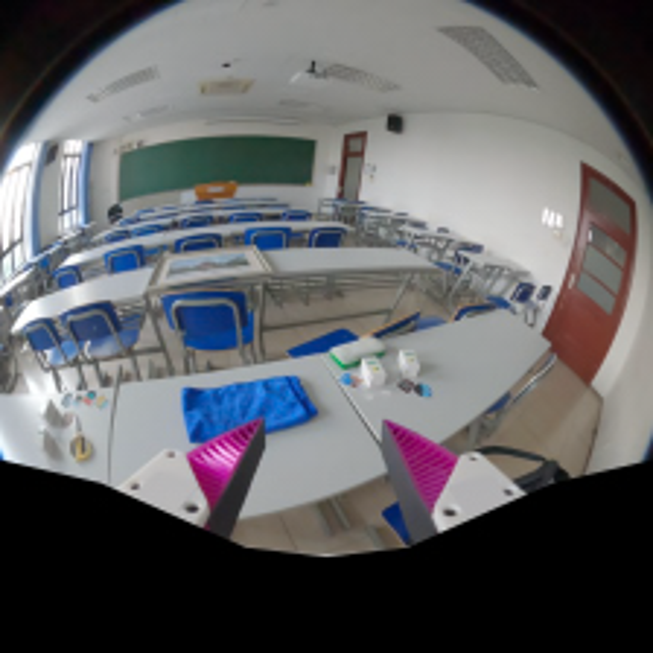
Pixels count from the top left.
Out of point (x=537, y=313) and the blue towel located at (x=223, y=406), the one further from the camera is point (x=537, y=313).
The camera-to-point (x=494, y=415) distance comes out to 1.08 meters.
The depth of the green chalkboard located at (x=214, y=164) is 5.01 meters.
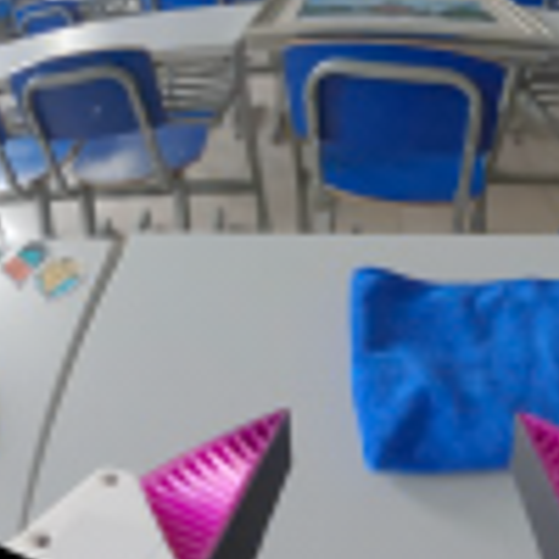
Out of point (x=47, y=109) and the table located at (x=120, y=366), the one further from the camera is point (x=47, y=109).
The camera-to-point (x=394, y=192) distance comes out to 0.99 meters.
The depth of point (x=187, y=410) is 0.31 meters.
